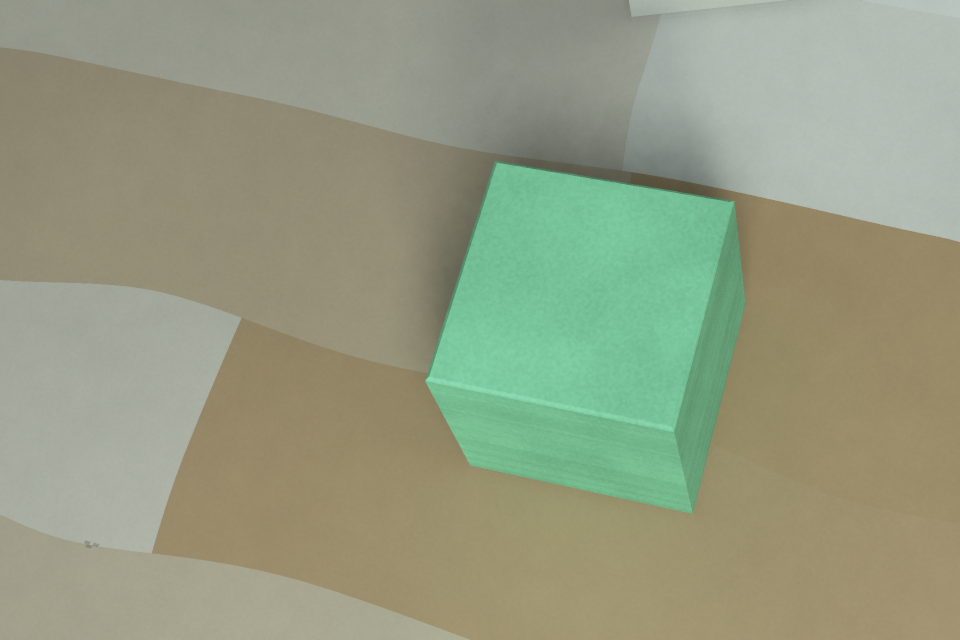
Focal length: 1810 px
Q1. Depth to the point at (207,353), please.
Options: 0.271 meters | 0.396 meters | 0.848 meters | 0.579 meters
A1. 0.396 meters

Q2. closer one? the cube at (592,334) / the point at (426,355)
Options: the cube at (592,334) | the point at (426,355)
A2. the cube at (592,334)

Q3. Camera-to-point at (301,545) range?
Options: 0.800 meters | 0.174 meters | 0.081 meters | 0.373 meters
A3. 0.373 meters

